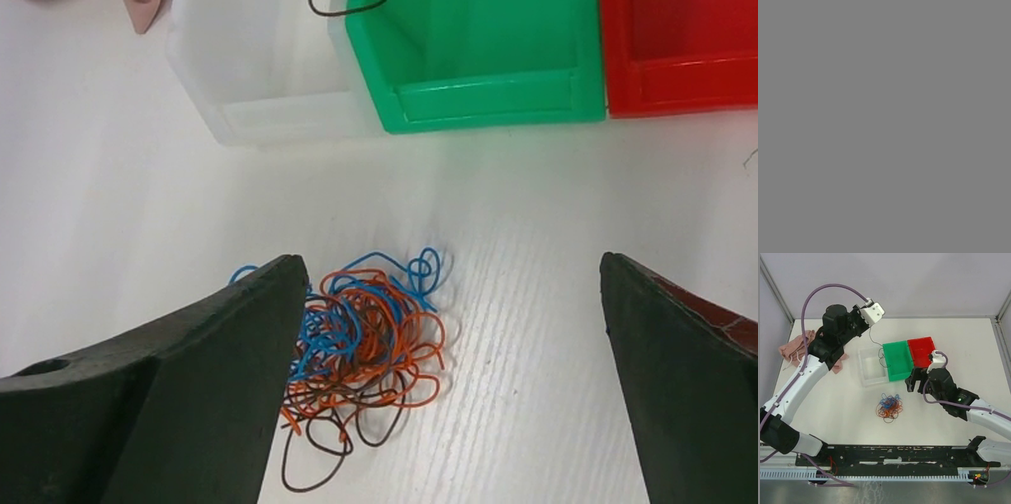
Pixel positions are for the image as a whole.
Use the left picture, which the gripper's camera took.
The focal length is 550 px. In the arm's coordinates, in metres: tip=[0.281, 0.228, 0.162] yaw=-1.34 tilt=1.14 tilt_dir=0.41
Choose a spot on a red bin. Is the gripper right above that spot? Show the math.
Red bin: at (746, 86)
Spot straight below the gripper: (556, 291)
Gap right in the image ≈ 0.095 m
Gap up in the image ≈ 0.086 m
Image right, in the arm's axes = (cos(yaw), sin(yaw)) = (cos(-1.34), sin(-1.34)) = (0.229, -0.973)
Image up, in the arm's axes = (-sin(yaw), cos(yaw)) = (0.973, 0.229)
Move = gap right × image right + gap up × image up = 0.095 × (0.229, -0.973) + 0.086 × (0.973, 0.229) = (0.105, -0.073) m
New position = tip + move = (0.281, 0.228) + (0.105, -0.073) = (0.386, 0.155) m
Length of the move = √(0.105² + (-0.073)²) = 0.128 m
Lined up (within 0.02 m)? 0.128 ≥ 0.02, so no
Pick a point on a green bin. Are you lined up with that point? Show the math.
Green bin: at (479, 100)
Spot straight below the gripper: (556, 291)
Gap right in the image ≈ -0.027 m
Gap up in the image ≈ 0.096 m
Image right, in the arm's axes = (cos(yaw), sin(yaw)) = (cos(-1.34), sin(-1.34)) = (0.229, -0.973)
Image up, in the arm's axes = (-sin(yaw), cos(yaw)) = (0.973, 0.229)
Move = gap right × image right + gap up × image up = -0.027 × (0.229, -0.973) + 0.096 × (0.973, 0.229) = (0.087, 0.048) m
New position = tip + move = (0.281, 0.228) + (0.087, 0.048) = (0.368, 0.276) m
Length of the move = √(0.087² + 0.048²) = 0.099 m
Lined up (within 0.02 m)? 0.099 ≥ 0.02, so no
